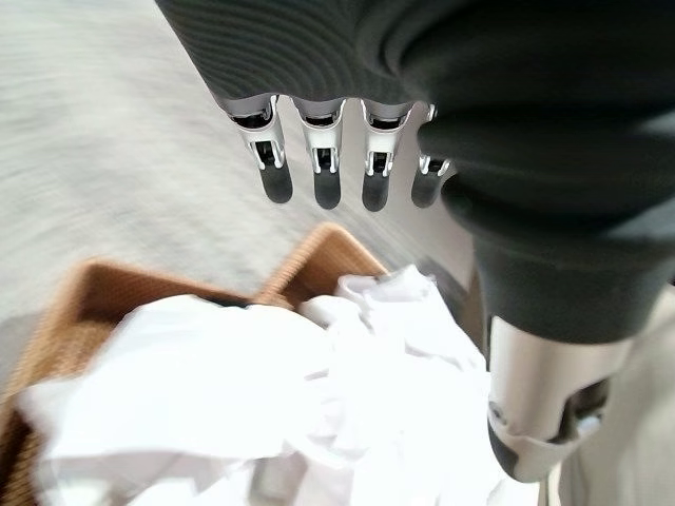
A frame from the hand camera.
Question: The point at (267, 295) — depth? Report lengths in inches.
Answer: That's 12.7 inches.

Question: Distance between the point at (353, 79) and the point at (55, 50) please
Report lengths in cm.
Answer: My estimate is 75.0 centimeters.

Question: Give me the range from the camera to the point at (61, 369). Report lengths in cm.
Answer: Roughly 34.1 centimeters from the viewpoint.

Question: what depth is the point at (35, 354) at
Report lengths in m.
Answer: Roughly 0.268 meters from the viewpoint.

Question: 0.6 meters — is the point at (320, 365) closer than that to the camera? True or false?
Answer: true

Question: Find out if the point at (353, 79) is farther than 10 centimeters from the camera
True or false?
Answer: false

